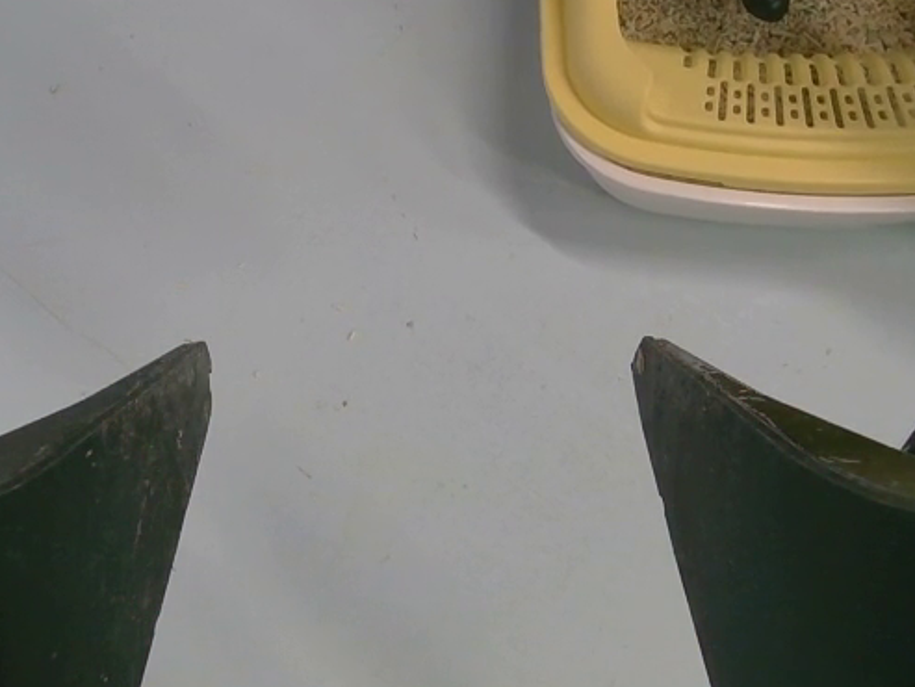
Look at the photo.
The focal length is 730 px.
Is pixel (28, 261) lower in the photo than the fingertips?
No.

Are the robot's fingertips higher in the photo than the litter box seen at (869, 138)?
No.

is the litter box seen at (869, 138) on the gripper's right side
Yes.

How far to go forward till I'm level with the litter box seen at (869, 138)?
174 mm forward.

